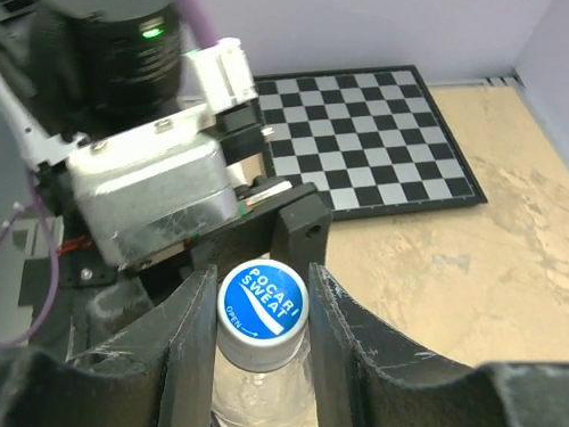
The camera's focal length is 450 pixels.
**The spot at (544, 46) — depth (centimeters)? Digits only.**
82.5

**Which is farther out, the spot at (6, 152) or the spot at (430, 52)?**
spot at (430, 52)

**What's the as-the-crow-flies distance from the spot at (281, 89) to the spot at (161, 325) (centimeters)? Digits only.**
72.3

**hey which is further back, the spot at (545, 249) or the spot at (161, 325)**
spot at (545, 249)

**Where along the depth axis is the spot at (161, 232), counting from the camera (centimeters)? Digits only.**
12.5

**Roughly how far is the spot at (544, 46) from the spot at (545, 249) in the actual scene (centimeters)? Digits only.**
40.8

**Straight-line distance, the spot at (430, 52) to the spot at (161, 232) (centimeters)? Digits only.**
83.4

